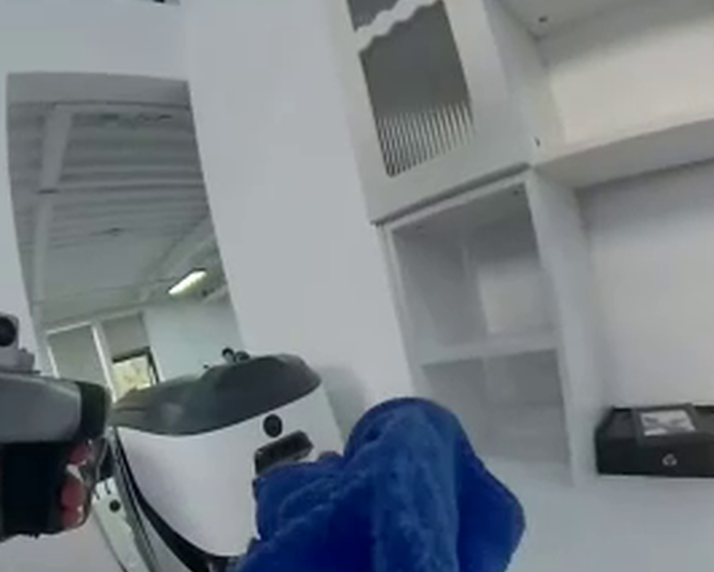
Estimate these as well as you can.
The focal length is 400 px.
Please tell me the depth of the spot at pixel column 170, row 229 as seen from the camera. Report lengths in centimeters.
Estimated at 384.4 cm.
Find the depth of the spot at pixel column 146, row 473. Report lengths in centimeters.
Estimated at 82.6 cm.
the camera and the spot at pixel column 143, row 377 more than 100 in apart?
Yes
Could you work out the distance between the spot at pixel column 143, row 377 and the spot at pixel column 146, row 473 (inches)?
About 219.9 in.
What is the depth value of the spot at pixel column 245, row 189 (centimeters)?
Approximately 152.1 cm.
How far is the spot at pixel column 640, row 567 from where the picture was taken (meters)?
About 0.317 m from the camera.
